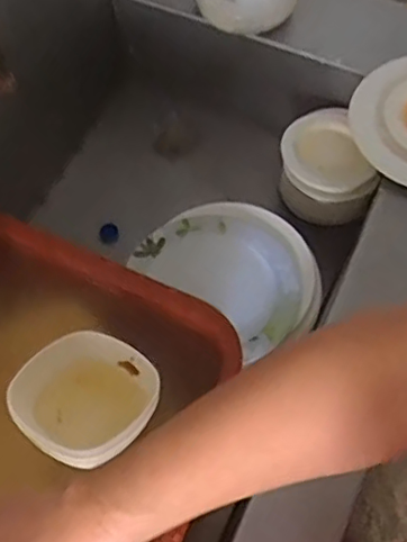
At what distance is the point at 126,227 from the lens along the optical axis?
3.507 ft

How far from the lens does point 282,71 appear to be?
104.6 cm

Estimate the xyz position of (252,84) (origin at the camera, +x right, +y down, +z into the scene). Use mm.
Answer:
(79, -303, 1086)

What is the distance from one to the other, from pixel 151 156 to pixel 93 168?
0.329 ft

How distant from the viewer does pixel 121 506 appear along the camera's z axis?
41.6 centimetres

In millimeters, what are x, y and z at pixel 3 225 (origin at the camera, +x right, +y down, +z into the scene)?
(-227, -52, 735)

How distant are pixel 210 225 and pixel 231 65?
283 mm

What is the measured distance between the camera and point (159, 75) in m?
1.131

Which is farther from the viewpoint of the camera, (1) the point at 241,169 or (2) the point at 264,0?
(1) the point at 241,169

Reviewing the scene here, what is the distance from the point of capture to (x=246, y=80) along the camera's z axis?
1.084m

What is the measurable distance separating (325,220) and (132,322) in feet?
1.418

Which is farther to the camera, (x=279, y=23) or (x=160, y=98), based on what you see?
(x=160, y=98)

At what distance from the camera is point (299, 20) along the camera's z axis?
1.032m

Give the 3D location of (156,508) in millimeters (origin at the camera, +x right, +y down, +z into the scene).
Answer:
(-30, 154, 415)

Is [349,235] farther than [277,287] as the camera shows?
Yes

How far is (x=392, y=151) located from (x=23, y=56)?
21.73 inches

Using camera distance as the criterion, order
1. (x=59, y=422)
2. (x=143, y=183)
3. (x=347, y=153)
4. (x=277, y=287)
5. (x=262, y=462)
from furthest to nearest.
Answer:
1. (x=143, y=183)
2. (x=347, y=153)
3. (x=277, y=287)
4. (x=59, y=422)
5. (x=262, y=462)

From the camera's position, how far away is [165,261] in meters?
0.940

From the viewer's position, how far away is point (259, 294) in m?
0.906

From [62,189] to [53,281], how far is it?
364mm

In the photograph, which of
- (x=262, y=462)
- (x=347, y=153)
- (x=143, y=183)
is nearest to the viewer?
(x=262, y=462)

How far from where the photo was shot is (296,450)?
0.405m

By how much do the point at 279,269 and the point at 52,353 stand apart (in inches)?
14.29
